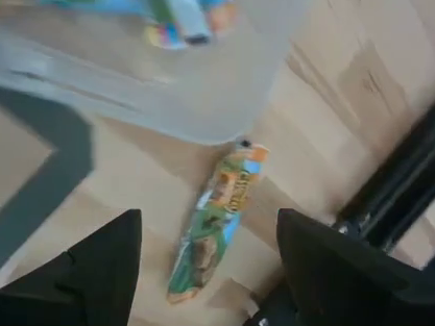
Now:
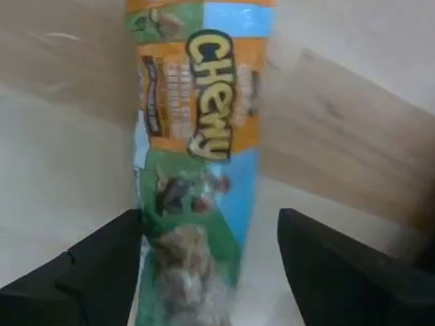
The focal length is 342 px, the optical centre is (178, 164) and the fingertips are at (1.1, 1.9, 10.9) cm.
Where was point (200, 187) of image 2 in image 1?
[220, 221]
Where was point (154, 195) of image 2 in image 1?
[203, 221]
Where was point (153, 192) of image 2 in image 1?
[203, 220]
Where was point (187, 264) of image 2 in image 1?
[206, 251]
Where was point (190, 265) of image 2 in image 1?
[208, 252]
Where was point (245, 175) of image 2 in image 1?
[239, 219]
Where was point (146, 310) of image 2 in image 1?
[181, 270]
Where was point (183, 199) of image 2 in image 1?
[212, 224]
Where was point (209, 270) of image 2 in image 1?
[213, 255]
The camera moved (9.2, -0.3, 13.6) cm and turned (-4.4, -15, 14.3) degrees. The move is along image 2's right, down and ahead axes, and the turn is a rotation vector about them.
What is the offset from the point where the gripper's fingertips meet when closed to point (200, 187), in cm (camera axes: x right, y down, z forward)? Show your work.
Match in image 1: (220, 221)
Lens distortion: small
Without the rotation = (220, 221) rotated by (4.4, 15, -14.3) degrees = (325, 173)
Shift in x = 325 - 200 = 125 px
Pixels from centre = 325 - 178 = 147 px
Depth = (focal length * move right - pixels from centre * move ahead) / shift = (342 * 9.2 - 147 * 13.6) / 125 = (3146.4 - 1999.2) / 125 = 1147.2 / 125 = 9.2 cm
Right of the camera = (x - centre x) * depth / focal length = (200 - 178) * 9.2 / 342 = 0.6 cm
Down from the camera = (y - centre y) * depth / focal length = (187 - 164) * 9.2 / 342 = 0.6 cm
From the fingertips = (right, down, depth) - fingertips = (0.6, 0.6, 9.2) - (1.1, 1.9, 10.9) = (-0.5, -1.3, -1.7) cm
Between the fingers? maybe
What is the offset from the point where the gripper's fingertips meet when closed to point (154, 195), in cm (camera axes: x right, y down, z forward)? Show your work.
Match in image 1: (203, 221)
Lens distortion: small
Without the rotation = (203, 221) rotated by (4.4, 15, -14.3) degrees = (306, 177)
Shift in x = 306 - 154 = 152 px
Pixels from centre = 306 - 178 = 128 px
Depth = (focal length * move right - pixels from centre * move ahead) / shift = (342 * 9.2 - 128 * 13.6) / 152 = (3146.4 - 1740.8) / 152 = 1405.6 / 152 = 9.2 cm
Right of the camera = (x - centre x) * depth / focal length = (154 - 178) * 9.2 / 342 = -0.6 cm
Down from the camera = (y - centre y) * depth / focal length = (195 - 164) * 9.2 / 342 = 0.8 cm
From the fingertips = (right, down, depth) - fingertips = (-0.6, 0.8, 9.2) - (1.1, 1.9, 10.9) = (-1.7, -1.1, -1.7) cm
Between the fingers? maybe
